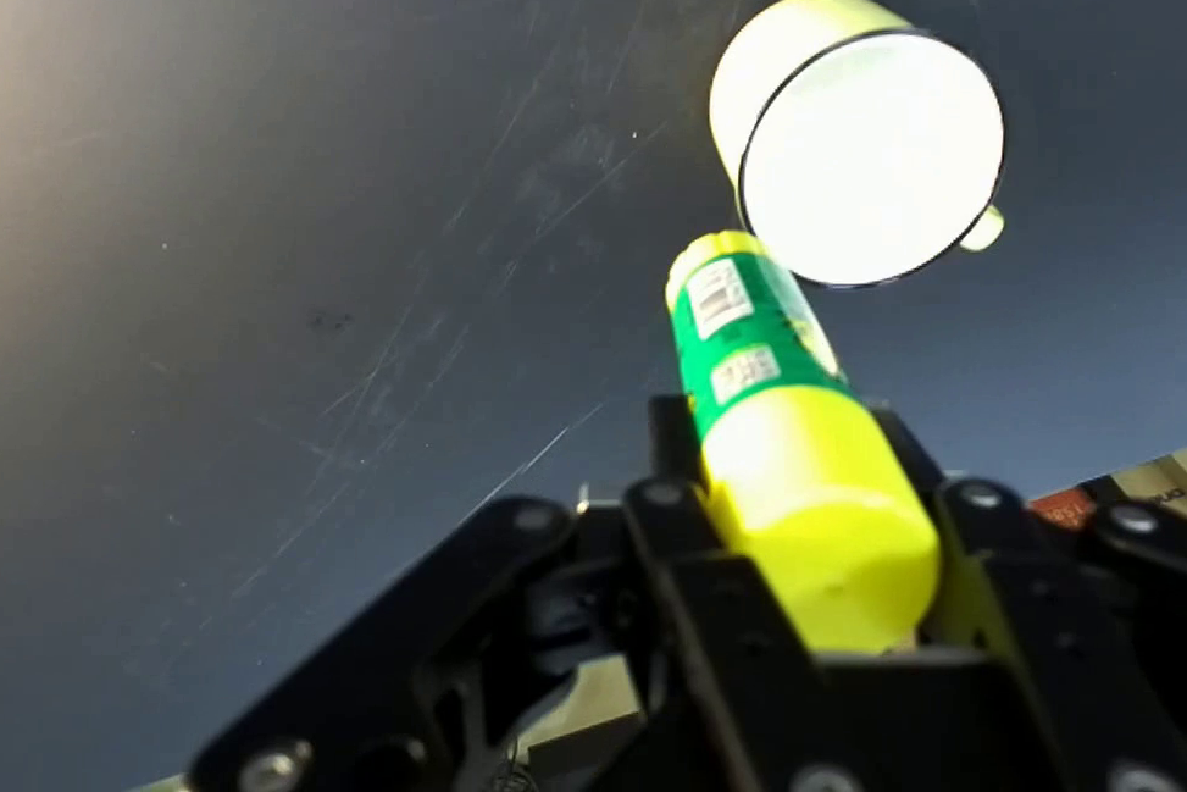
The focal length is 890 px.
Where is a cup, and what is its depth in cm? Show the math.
Pixel: (855, 106)
Edge pixels: (730, 175), (992, 87)
Size in the image = √((992 - 730)² + (175 - 87)²) = 276 px
True size ≈ 9.1 cm
Distance = focal length × true size / size in the image = 890 × 9.1 / 276 = 29.3 cm
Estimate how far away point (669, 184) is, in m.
0.404
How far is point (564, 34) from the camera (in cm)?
36.3
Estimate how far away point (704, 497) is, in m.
0.133
